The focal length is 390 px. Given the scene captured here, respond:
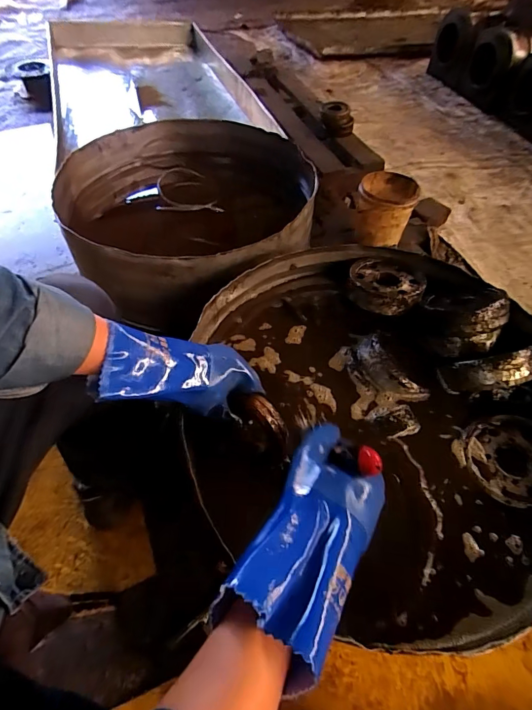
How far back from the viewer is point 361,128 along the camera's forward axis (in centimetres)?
140.9

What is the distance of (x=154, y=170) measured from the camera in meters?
0.95

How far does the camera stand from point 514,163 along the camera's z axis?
129.0 centimetres

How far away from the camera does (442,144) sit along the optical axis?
136.5 cm

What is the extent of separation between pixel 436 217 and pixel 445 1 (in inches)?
68.57

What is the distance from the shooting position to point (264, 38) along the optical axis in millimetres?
1824

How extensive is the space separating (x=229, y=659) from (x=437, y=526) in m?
0.31

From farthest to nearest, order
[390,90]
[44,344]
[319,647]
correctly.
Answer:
1. [390,90]
2. [44,344]
3. [319,647]

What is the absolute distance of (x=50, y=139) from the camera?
146.9 centimetres

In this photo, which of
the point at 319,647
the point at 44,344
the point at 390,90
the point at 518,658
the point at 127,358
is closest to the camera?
the point at 319,647

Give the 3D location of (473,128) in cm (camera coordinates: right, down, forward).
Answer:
(74.9, -81.9, 139.9)

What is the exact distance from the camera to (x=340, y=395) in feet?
1.80

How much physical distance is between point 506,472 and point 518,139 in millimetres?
1356

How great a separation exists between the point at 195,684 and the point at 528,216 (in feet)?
4.58

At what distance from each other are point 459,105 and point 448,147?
218 millimetres

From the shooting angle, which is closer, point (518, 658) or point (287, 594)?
point (287, 594)

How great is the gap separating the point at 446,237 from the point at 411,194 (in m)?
0.22

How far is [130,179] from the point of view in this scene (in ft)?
3.08

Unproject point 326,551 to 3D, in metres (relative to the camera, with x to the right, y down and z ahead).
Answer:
(0.043, 0.138, 0.273)

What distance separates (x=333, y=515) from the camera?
0.970ft

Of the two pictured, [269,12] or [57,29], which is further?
[269,12]

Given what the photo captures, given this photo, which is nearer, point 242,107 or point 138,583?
point 138,583

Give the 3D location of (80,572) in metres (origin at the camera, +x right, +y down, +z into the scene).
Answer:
(-0.315, 0.369, 0.655)
